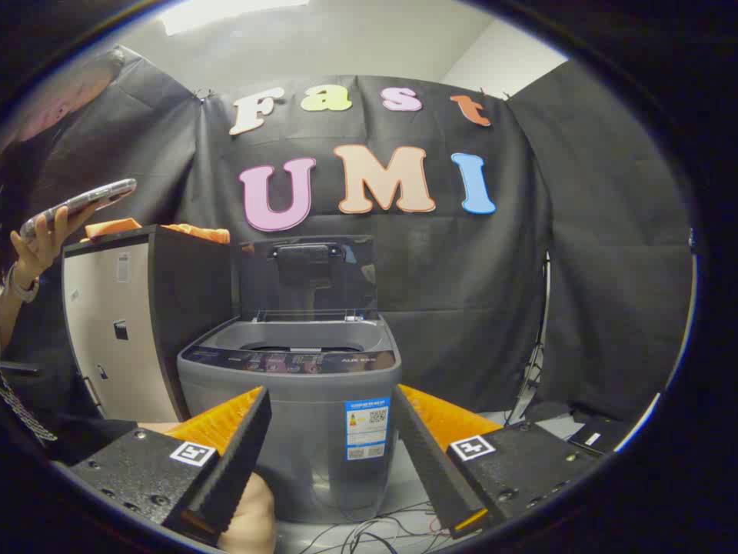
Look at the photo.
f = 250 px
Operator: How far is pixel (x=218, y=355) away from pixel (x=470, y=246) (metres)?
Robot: ~0.857 m.
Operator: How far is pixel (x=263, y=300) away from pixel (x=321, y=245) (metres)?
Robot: ~0.223 m.
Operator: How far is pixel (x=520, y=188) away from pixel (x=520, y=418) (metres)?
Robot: ~1.244 m.
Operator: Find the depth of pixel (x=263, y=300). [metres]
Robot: ~0.606 m.
